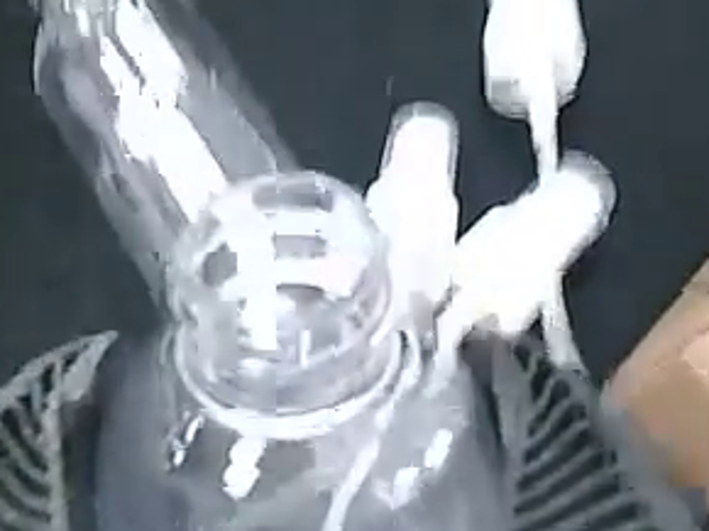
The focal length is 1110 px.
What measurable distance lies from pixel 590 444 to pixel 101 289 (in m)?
0.166

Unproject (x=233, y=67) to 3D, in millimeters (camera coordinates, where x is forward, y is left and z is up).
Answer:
(274, 30, 49)

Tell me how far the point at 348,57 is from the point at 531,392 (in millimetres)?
174

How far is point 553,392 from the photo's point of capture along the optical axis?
0.120m

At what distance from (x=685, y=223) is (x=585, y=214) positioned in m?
0.028

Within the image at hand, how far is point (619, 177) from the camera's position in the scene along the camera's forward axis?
283mm

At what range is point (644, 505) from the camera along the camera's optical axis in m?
0.103

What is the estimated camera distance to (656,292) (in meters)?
0.276

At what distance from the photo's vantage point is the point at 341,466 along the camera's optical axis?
11.5cm

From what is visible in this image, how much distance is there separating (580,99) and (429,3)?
0.153ft

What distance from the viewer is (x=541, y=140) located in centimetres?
27.8

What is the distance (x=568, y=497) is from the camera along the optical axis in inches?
4.16

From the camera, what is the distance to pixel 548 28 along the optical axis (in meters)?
0.284

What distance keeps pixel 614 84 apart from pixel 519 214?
0.155 ft

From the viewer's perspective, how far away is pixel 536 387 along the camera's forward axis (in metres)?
0.121

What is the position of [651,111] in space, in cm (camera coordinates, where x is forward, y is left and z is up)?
(29.0, -7.7, 4.0)

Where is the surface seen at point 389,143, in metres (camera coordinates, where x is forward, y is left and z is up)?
(0.276, -0.009, 0.030)

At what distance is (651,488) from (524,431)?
0.57 inches
